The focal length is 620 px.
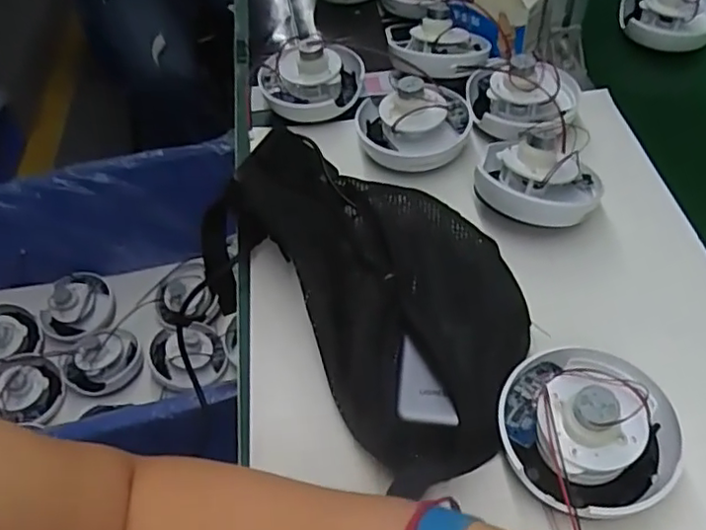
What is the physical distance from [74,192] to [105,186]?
1.54 inches

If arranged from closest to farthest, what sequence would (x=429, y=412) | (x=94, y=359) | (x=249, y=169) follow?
(x=429, y=412)
(x=249, y=169)
(x=94, y=359)

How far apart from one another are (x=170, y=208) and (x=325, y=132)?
31.7 centimetres

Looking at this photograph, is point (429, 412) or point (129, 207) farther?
point (129, 207)

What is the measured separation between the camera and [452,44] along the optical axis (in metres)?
0.606

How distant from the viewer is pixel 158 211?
0.833 meters

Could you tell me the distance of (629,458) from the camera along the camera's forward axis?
35.3 centimetres

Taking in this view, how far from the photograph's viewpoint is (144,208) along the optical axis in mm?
830

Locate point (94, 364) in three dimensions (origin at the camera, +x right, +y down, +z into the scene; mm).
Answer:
(-345, 133, 840)

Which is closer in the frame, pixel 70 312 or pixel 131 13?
pixel 70 312

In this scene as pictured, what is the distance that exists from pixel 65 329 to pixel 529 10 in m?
0.735

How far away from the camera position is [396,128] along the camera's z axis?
1.770ft

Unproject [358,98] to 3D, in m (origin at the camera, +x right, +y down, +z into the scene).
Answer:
(0.006, -0.167, 0.618)

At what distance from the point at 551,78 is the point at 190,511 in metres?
0.463

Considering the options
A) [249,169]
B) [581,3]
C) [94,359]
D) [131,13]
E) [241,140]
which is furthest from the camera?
[131,13]

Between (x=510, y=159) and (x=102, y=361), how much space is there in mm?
617

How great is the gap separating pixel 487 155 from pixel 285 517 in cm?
34.6

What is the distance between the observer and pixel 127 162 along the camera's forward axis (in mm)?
821

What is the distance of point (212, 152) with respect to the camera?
857mm

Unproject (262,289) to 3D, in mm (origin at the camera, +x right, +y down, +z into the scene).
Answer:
(-76, 21, 521)

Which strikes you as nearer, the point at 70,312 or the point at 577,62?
the point at 577,62

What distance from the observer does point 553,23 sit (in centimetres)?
62.2

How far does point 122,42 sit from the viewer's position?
1.137 meters
